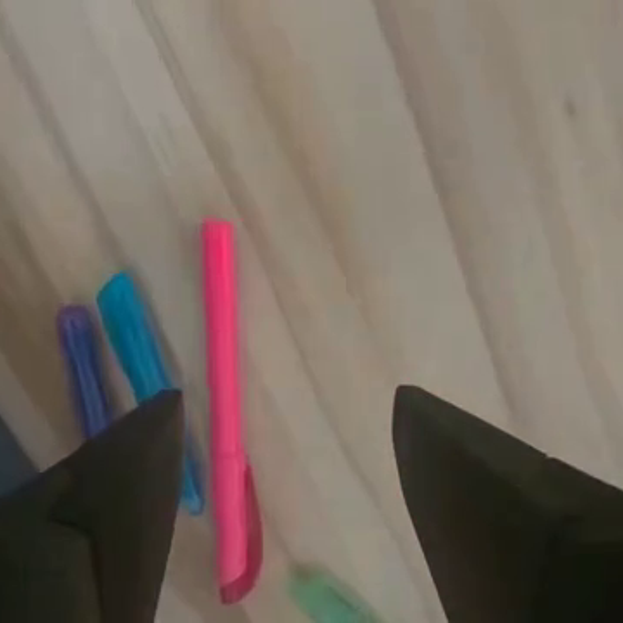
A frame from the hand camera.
To aim at the pink marker, where should the TCP go, across and up or down (centimeters)? A rough figure will do. left: 1, then down: 7
Project the fingertip-to-pink marker vector onto the approach axis: how long is it (centimeters)? A rough figure will do. Just the number. 6
